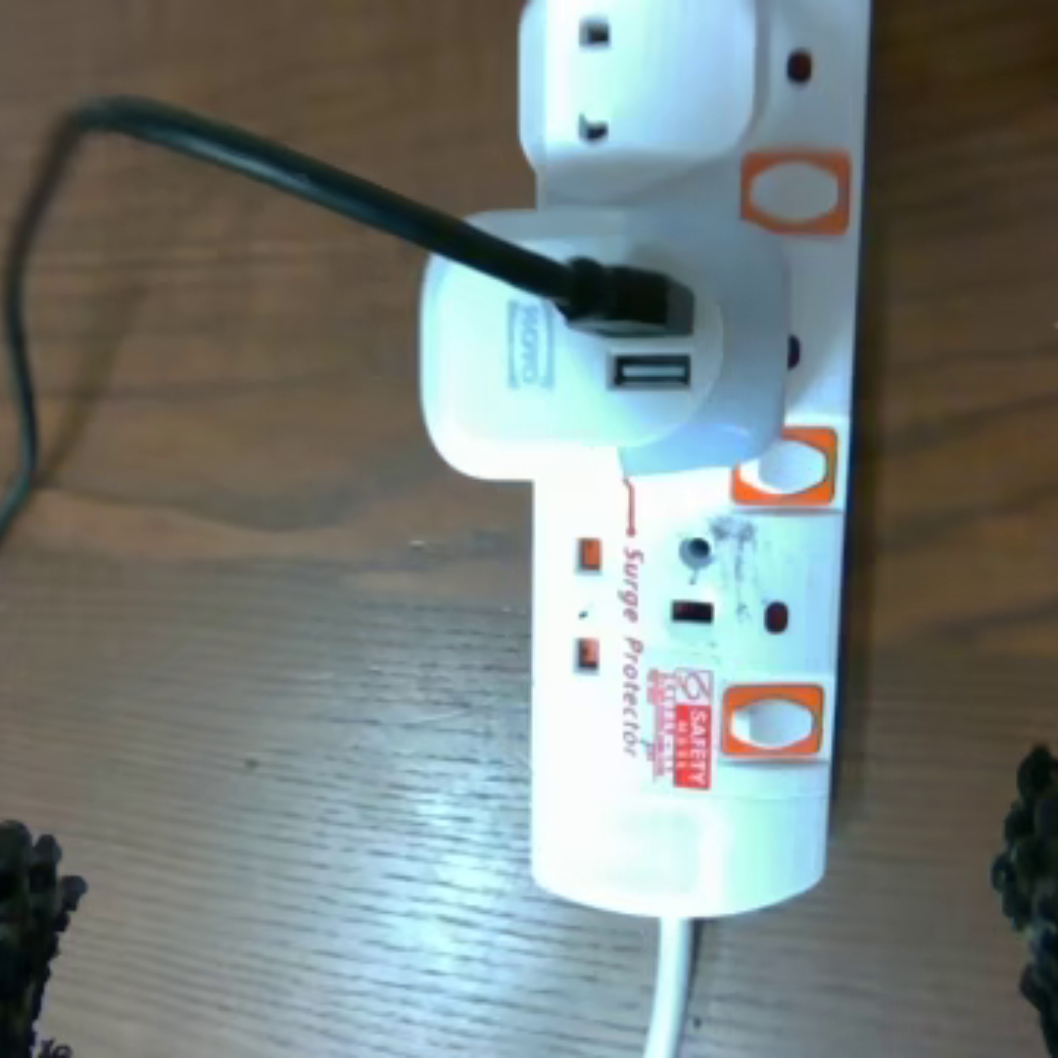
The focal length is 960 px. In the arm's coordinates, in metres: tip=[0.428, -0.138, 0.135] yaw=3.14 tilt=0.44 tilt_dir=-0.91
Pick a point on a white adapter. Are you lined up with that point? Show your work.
White adapter: pixel (589, 371)
Going straight down, the gripper lands at: (644, 643)
Error right in the picture ≈ -0.006 m
Error up in the picture ≈ 0.056 m
Picture right, in the arm's axes = (cos(yaw), sin(yaw)) = (cos(3.14), sin(3.14)) = (-1.000, 0.002)
Picture up, in the arm's axes = (-sin(yaw), cos(yaw)) = (-0.002, -1.000)
Move = error right × picture right + error up × picture up = -0.006 × (-1.000, 0.002) + 0.056 × (-0.002, -1.000) = (0.006, -0.056) m
Target = tip + move = (0.428, -0.138) + (0.006, -0.056) = (0.434, -0.194) m
Distance to move = √(0.006² + (-0.056)²) = 0.056 m
Lined up (within 0.02 m)? 0.056 ≥ 0.02, so no
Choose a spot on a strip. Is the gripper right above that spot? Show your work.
Strip: pixel (692, 794)
Going straight down, the gripper lands at: (644, 643)
Error right in the picture ≈ 0.010 m
Error up in the picture ≈ -0.033 m
Picture right, in the arm's axes = (cos(yaw), sin(yaw)) = (cos(3.14), sin(3.14)) = (-1.000, 0.002)
Picture up, in the arm's axes = (-sin(yaw), cos(yaw)) = (-0.002, -1.000)
Move = error right × picture right + error up × picture up = 0.010 × (-1.000, 0.002) + (-0.033) × (-0.002, -1.000) = (-0.010, 0.033) m
Target = tip + move = (0.428, -0.138) + (-0.010, 0.033) = (0.418, -0.105) m
Distance to move = √((-0.010)² + 0.033²) = 0.034 m
Lined up (within 0.02 m)? 0.034 ≥ 0.02, so no
